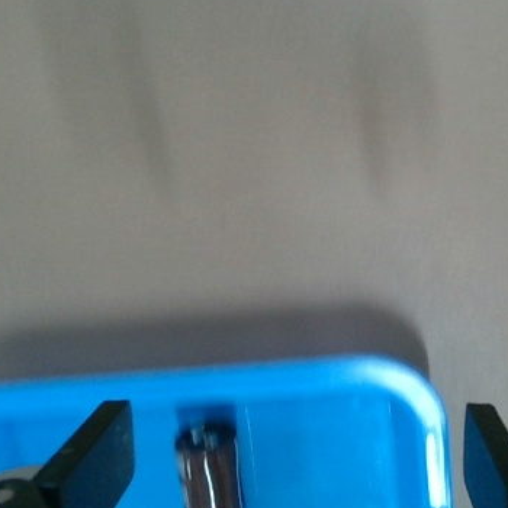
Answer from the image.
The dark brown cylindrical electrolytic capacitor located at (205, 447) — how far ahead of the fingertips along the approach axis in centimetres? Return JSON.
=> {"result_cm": 8.9}
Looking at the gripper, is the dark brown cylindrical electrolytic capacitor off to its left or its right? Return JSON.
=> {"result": "left"}
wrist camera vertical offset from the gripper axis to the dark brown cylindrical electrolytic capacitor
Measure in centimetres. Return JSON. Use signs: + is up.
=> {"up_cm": -5.0}
